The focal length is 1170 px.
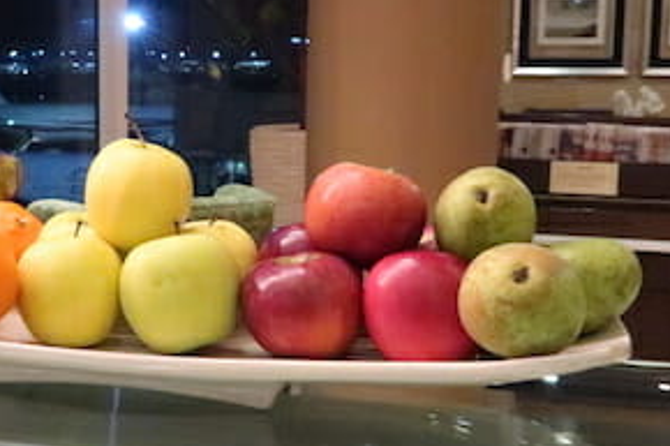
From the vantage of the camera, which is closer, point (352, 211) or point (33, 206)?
point (352, 211)

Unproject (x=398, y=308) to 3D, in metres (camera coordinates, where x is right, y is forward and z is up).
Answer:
(0.04, 0.75, -0.05)

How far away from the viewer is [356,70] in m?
3.16

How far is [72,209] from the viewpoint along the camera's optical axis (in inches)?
39.0

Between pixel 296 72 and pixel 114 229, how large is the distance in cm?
374

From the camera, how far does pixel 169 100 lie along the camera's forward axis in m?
5.21

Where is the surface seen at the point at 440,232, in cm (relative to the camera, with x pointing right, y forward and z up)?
(7, 83, -1)

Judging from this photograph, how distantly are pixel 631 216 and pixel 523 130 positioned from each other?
0.45 m

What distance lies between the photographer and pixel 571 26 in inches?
360

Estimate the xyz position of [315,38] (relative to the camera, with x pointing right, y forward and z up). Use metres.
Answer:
(-0.06, 3.27, 0.51)

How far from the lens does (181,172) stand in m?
0.84

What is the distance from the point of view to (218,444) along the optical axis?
68 centimetres

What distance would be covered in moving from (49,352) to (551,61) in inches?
342

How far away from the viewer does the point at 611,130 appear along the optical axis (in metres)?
4.03

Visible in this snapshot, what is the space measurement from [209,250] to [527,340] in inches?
8.3

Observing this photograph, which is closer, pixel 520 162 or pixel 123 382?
pixel 123 382

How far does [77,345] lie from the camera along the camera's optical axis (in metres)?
0.78

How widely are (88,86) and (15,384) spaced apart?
4192mm

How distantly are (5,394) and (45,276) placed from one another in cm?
8

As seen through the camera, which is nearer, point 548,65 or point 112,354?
point 112,354

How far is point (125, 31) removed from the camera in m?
4.79

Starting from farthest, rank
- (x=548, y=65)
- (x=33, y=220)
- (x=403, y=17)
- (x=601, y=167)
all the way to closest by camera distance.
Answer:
(x=548, y=65)
(x=601, y=167)
(x=403, y=17)
(x=33, y=220)

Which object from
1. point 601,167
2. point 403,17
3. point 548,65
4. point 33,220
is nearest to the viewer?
point 33,220
